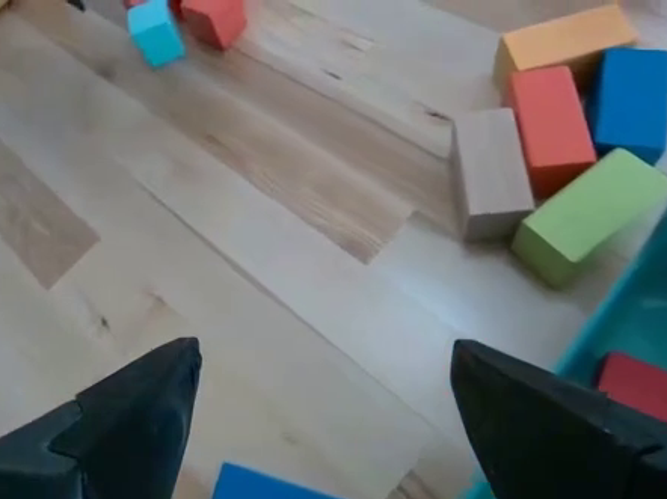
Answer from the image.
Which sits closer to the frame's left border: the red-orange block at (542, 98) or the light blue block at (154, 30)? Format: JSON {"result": "the light blue block"}
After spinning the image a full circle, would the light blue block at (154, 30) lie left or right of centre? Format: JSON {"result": "left"}
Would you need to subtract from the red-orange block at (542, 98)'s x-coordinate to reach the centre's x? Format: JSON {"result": "yes"}
